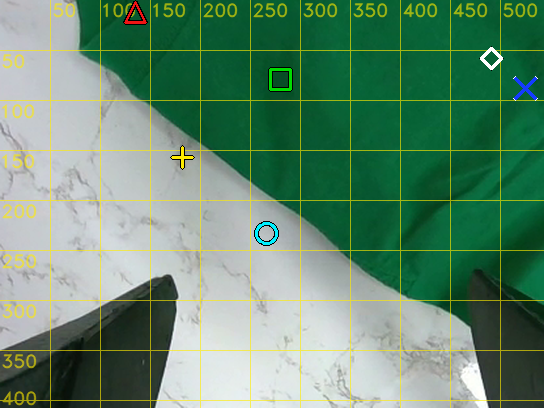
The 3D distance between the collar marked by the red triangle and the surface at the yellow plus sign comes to 5.5 centimeters.
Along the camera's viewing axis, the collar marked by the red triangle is 18.6 centimeters out.
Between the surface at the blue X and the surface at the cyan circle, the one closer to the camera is the surface at the blue X.
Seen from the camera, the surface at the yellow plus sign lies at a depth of 20.9 centimeters.
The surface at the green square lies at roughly 18.8 centimeters from the camera.
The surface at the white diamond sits 17.6 centimeters from the camera.
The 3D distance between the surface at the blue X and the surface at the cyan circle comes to 11.4 centimeters.
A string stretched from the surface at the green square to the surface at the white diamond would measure 7.6 centimeters.
